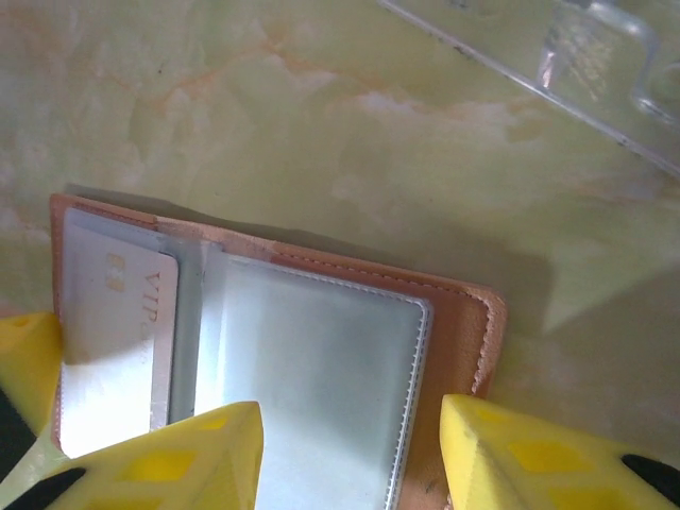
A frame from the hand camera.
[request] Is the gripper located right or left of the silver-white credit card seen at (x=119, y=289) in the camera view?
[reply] Right.
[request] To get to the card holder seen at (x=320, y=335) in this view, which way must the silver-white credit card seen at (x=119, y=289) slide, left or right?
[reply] Right.
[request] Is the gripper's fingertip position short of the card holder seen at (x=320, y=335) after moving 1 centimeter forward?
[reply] Yes.
